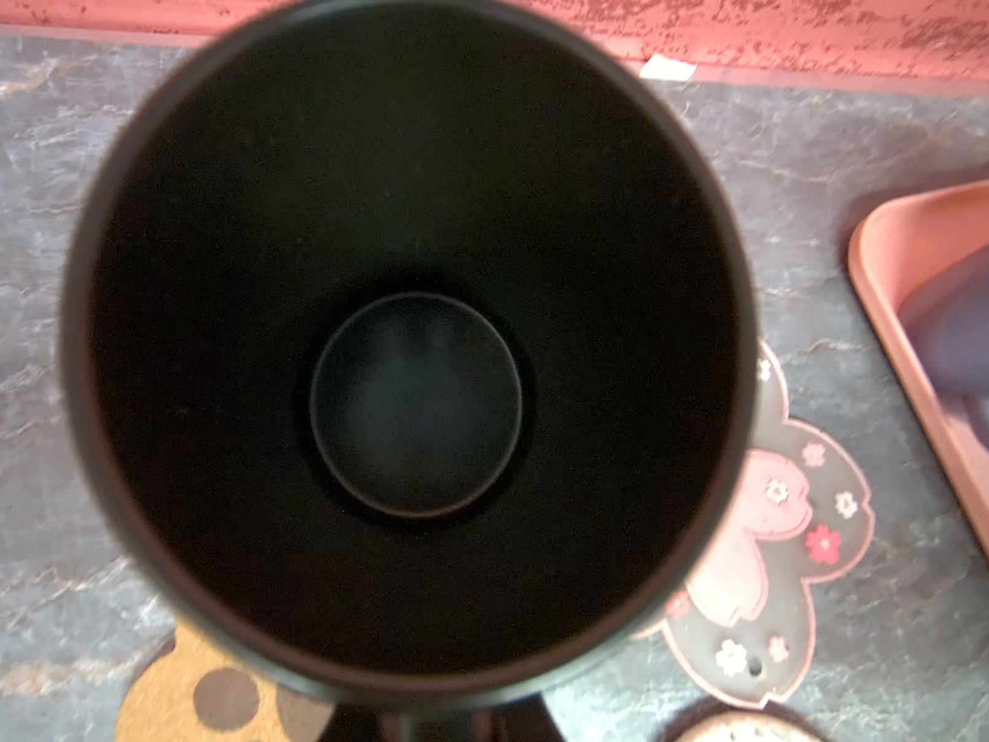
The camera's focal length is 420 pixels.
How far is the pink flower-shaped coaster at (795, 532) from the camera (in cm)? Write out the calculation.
Actual span ≈ 12.0 cm
Edge pixels: (709, 692), (820, 431)
Span in the image = √((820 - 709)² + (692 - 431)²) = 284 px
Depth = focal length · actual span / span in the image = 420 · 12.0 / 284 = 17.7 cm
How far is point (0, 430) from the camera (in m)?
0.186
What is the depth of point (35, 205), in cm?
21.5
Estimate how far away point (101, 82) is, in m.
0.236
